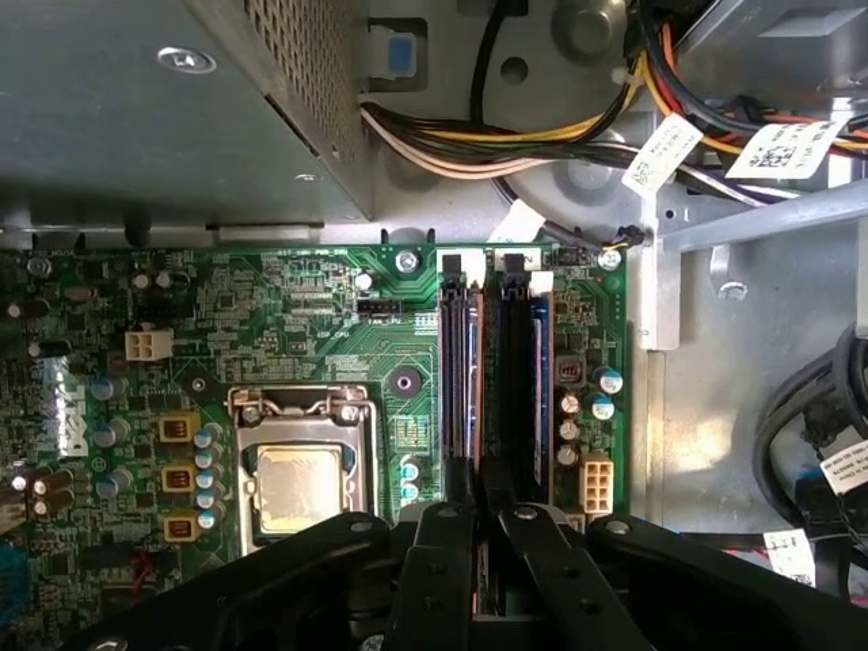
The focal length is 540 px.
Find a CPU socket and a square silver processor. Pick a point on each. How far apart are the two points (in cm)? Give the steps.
CPU socket: pixel (305, 437), depth ≈ 19.1 cm
Square silver processor: pixel (300, 495), depth ≈ 19.2 cm
Offset in the image plane ≈ 2.1 cm
Depth offset = 19.2 − 19.1 = 0.1 cm
Distance = √(offset in the image plane² + depth offset²) = √(2.1² + 0.1²) = 2.1 cm
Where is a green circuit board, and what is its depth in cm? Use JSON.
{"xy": [254, 318], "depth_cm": 19.2}
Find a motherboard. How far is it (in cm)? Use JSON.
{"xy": [204, 403], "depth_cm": 19.4}
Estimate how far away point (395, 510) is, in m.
0.198
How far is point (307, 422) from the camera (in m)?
0.191
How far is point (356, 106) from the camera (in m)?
0.163
